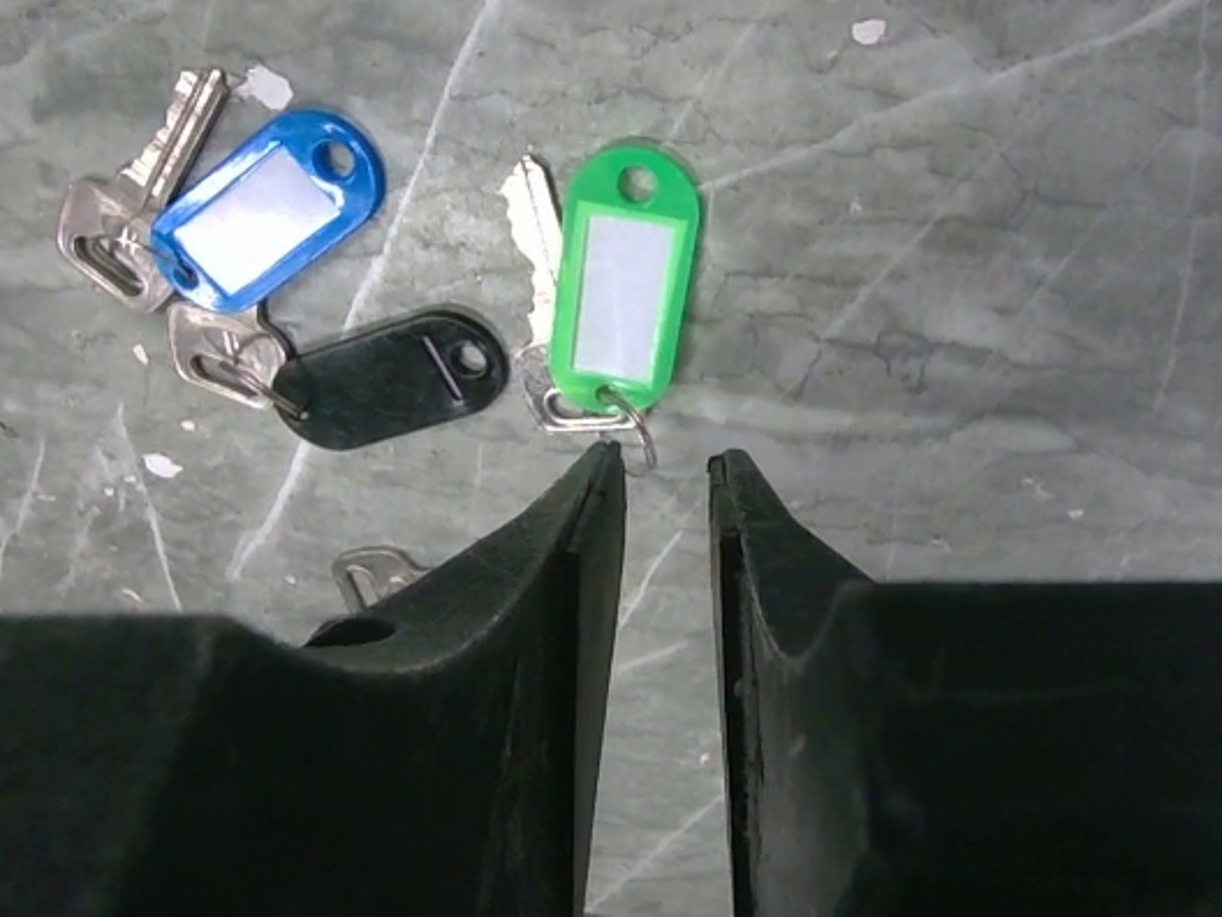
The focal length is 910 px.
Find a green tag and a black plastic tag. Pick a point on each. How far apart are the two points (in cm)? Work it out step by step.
Green tag: pixel (630, 211), depth ≈ 14.8 cm
Black plastic tag: pixel (410, 373), depth ≈ 17.1 cm
Offset across the image ≈ 5.1 cm
Depth offset = 17.1 − 14.8 = 2.3 cm
Total distance = √(offset across the image² + depth offset²) = √(5.1² + 2.3²) = 5.6 cm
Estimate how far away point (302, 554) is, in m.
0.204
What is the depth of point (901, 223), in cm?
14.6
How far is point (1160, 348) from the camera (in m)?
0.150
